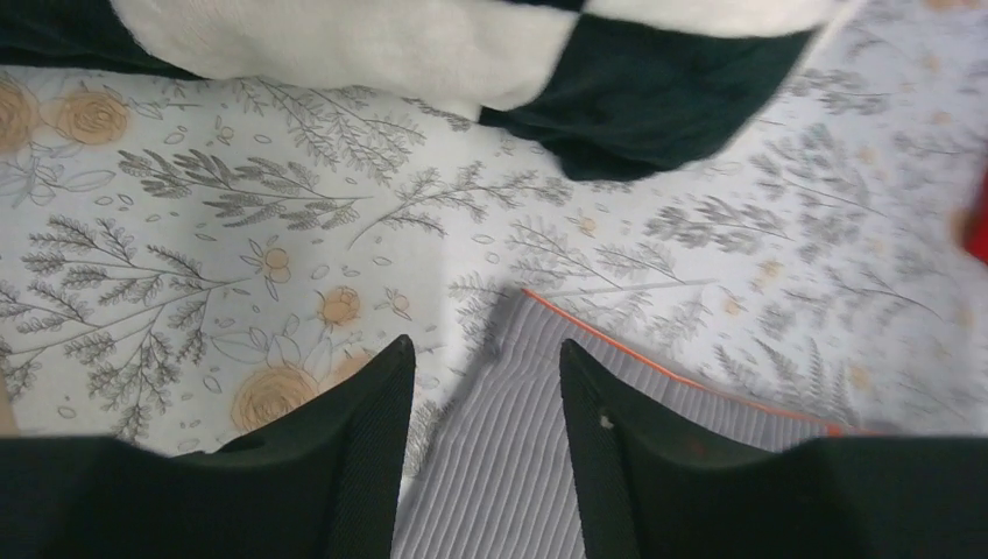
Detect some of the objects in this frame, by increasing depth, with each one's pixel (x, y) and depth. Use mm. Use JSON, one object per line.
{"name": "black and white cloth", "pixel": [616, 90], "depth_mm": 203}
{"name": "gray cloth", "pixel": [498, 481], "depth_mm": 261}

